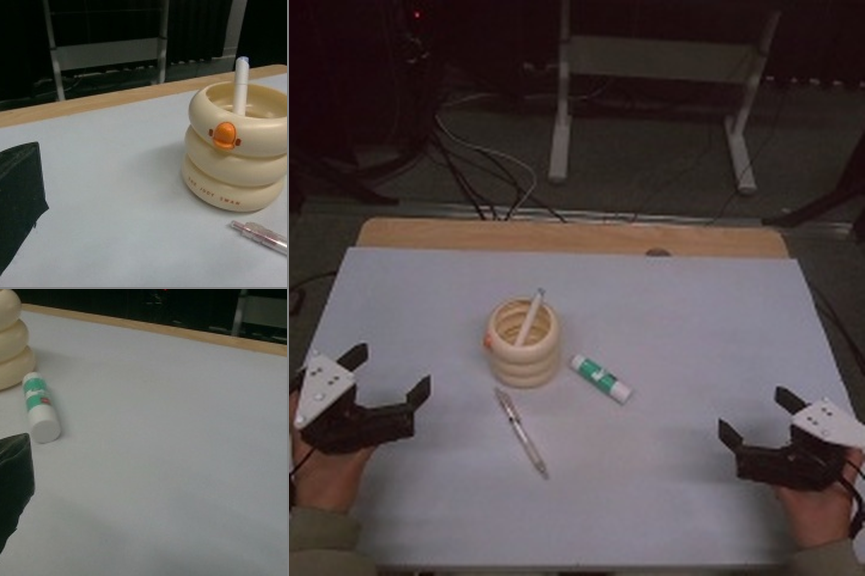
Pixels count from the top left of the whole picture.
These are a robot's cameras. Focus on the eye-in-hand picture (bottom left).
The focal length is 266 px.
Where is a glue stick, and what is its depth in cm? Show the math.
Pixel: (39, 405)
Opposite edges: (27, 409), (51, 405)
Size in the image = sqrt((51 - 27)**2 + (409 - 405)**2) = 24 px
True size ~ 2.2 cm
Depth = focal length * true size / size in the image = 266 * 2.2 / 24 = 24.4 cm
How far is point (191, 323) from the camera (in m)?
1.920
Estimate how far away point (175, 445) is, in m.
0.234
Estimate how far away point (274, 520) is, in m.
0.177
